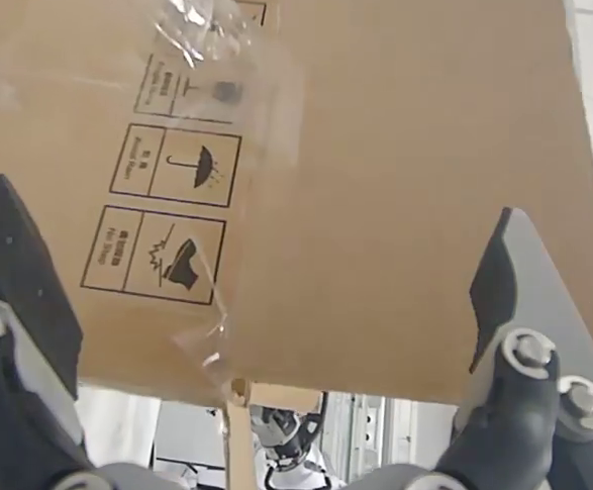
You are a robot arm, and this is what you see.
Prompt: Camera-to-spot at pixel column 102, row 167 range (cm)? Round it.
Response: 20

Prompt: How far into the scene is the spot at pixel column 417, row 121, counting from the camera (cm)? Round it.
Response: 19

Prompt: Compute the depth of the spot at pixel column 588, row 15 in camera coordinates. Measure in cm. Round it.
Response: 505

